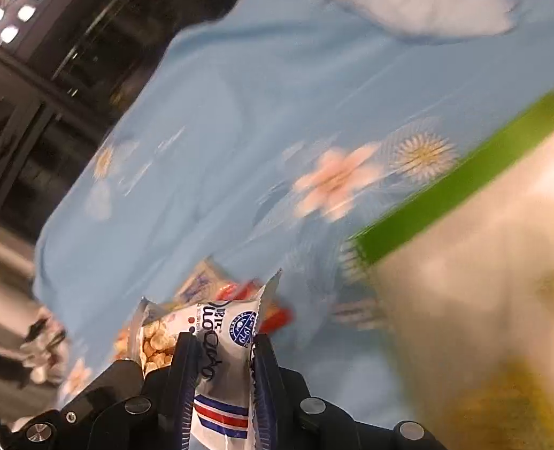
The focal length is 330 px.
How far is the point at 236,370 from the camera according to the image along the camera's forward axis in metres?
0.111

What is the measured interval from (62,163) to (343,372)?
127.2 centimetres

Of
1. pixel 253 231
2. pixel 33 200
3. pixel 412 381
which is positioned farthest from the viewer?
pixel 33 200

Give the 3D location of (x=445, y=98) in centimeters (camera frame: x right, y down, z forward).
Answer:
(19.1, -14.2, 31.5)

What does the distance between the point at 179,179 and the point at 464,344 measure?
495 millimetres

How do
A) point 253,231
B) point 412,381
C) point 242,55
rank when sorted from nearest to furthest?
point 412,381, point 253,231, point 242,55

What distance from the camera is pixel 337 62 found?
0.470 metres

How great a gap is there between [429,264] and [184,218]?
0.420 meters

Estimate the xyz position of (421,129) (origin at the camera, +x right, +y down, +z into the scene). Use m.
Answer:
(0.153, -0.101, 0.314)

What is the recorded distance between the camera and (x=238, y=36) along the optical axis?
0.477 m

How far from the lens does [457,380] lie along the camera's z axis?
0.555 ft

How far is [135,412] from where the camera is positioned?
0.066m

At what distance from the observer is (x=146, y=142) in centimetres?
54.7

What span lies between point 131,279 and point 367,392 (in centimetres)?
49.9

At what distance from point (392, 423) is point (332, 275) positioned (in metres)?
0.142

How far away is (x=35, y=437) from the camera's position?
5.0cm

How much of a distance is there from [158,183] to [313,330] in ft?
1.338

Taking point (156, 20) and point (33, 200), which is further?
point (33, 200)

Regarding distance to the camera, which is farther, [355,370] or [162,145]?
[162,145]

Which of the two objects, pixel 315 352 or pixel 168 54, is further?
pixel 168 54

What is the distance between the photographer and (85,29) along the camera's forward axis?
0.933 metres

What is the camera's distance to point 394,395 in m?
0.192

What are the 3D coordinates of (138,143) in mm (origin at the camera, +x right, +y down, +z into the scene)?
(-246, -153, 551)
